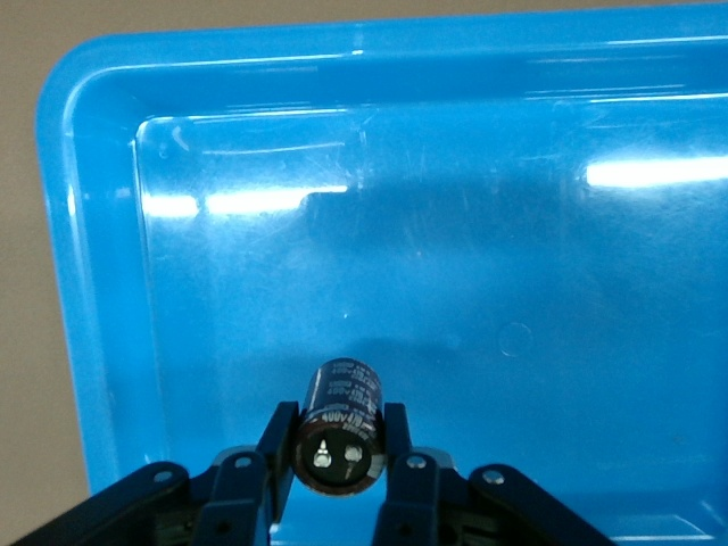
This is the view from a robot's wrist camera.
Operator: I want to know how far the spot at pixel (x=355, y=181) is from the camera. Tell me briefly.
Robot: Looking through the camera, the spot at pixel (x=355, y=181) is about 7.9 inches away.
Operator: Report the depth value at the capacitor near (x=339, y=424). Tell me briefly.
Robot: The capacitor near (x=339, y=424) appears at a camera distance of 5.3 inches.
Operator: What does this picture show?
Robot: A black two-fingered gripper holds a dark cylindrical capacitor with two metal terminals over a shiny blue plastic tray on a tan surface.
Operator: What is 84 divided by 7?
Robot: 12
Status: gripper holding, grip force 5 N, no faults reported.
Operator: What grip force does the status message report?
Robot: 5 N
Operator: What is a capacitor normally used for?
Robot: It stores and releases electrical energy in a circuit.
